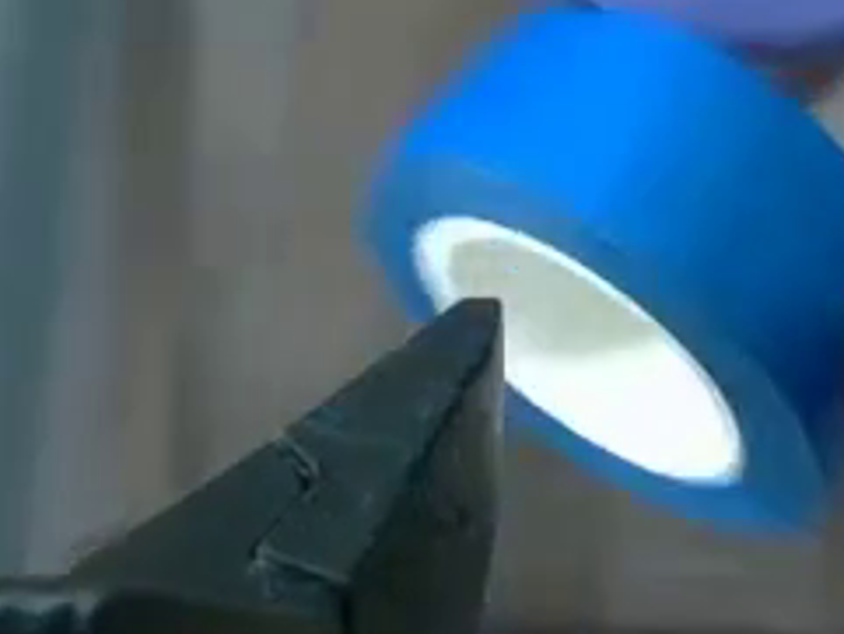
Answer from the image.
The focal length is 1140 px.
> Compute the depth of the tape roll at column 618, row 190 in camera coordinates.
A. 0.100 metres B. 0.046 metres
A
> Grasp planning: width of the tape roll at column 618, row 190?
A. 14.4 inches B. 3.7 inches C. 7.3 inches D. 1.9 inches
D
